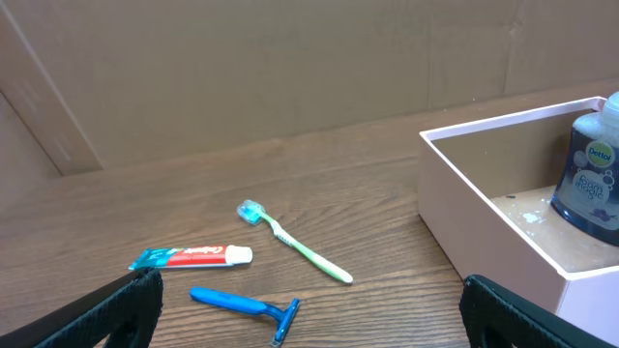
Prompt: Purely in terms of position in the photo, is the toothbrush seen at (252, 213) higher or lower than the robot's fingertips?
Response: higher

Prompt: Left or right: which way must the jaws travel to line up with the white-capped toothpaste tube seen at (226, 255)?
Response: left

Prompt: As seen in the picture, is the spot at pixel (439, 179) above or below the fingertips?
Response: above

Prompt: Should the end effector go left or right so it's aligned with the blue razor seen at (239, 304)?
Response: left

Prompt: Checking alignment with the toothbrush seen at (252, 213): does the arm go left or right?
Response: left

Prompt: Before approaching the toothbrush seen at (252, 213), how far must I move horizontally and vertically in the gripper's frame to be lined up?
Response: 74 millimetres left / 149 millimetres down

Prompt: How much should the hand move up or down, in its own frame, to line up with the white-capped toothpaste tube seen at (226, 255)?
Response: 153 millimetres down

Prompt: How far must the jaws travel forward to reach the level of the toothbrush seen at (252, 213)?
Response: 269 millimetres

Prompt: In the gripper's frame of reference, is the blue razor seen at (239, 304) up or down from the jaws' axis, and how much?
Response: 156 millimetres down

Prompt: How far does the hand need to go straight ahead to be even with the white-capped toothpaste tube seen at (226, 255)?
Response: 192 millimetres

